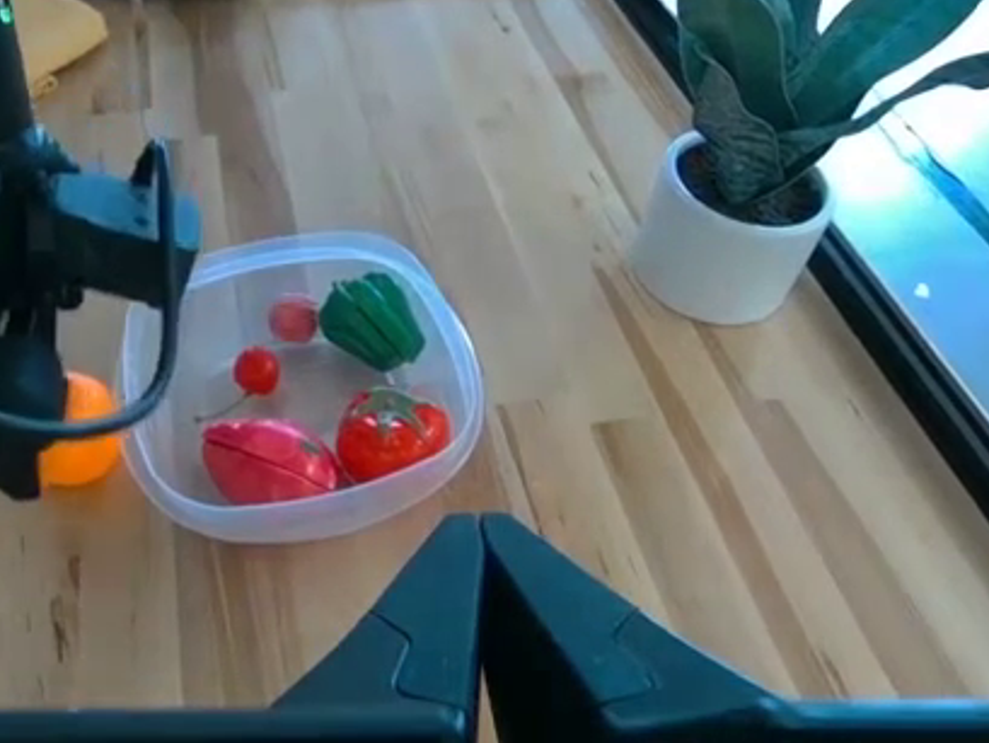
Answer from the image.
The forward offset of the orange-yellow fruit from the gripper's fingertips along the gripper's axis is 25.2cm.
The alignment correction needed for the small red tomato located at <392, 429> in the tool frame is 1.6cm to the left and 8.5cm down.
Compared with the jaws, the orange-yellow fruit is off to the left.
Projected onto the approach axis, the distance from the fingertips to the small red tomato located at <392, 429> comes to 25.6cm.
